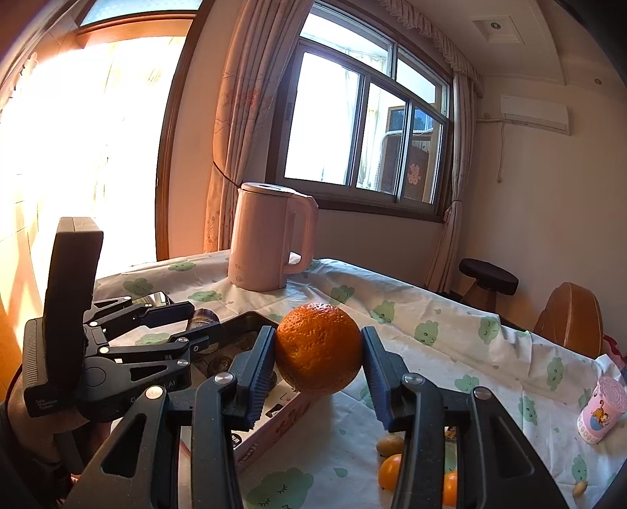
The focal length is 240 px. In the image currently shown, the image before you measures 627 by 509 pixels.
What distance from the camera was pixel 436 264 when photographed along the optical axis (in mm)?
2192

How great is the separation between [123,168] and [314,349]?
4.025 feet

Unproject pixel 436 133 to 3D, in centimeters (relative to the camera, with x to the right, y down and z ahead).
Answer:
(118.6, -134.8, 188.0)

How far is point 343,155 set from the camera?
1469 mm

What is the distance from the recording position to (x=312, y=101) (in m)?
1.194

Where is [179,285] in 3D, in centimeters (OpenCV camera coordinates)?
(-28.8, 3.4, 45.0)

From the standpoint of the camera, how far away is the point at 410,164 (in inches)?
71.71

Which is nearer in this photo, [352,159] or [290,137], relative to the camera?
[290,137]

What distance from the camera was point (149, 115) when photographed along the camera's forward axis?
74.2cm

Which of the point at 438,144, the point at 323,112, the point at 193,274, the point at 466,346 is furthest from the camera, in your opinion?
the point at 438,144

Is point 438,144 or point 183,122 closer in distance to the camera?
point 183,122

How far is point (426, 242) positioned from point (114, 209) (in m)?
2.370

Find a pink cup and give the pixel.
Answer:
(600,407)

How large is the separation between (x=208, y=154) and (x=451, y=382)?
3.851 ft

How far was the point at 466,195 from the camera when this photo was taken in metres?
2.097

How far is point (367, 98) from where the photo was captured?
132.3cm

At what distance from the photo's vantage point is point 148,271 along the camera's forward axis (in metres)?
0.426

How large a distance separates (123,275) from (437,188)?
241.9 cm
